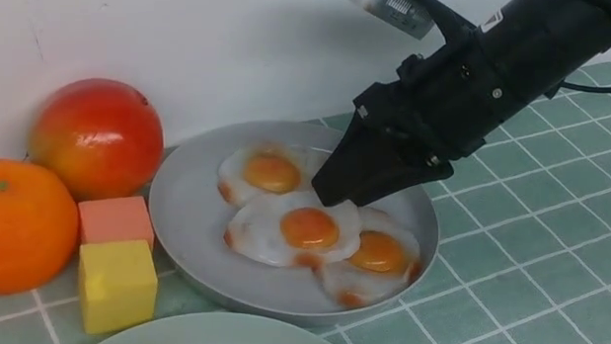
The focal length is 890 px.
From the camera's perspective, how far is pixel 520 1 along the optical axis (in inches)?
19.78

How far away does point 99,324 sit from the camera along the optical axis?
512 mm

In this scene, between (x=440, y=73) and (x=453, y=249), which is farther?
(x=453, y=249)

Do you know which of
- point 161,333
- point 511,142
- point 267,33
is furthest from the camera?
point 511,142

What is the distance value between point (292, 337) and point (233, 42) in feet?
0.719

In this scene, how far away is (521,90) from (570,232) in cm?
22.1

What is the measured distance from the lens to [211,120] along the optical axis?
669 mm

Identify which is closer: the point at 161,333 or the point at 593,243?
the point at 161,333

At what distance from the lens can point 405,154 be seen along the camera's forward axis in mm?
543

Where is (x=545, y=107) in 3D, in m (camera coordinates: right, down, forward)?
(0.234, -0.063, 0.851)

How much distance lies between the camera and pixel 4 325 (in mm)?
520

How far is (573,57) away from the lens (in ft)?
1.628

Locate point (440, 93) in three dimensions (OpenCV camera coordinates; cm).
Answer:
(8.0, -4.6, 52.0)

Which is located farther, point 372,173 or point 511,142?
point 511,142

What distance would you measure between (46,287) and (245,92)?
0.205m

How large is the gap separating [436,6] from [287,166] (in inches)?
6.81

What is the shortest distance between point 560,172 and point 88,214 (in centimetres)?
40.9

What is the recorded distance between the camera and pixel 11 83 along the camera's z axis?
56.9cm

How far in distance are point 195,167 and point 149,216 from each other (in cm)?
7.4

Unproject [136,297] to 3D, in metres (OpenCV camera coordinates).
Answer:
(-0.092, 0.069, 0.508)

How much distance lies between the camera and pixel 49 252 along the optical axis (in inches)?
20.56

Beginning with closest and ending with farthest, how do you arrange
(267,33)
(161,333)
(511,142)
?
1. (161,333)
2. (267,33)
3. (511,142)

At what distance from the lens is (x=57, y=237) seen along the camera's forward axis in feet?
1.722
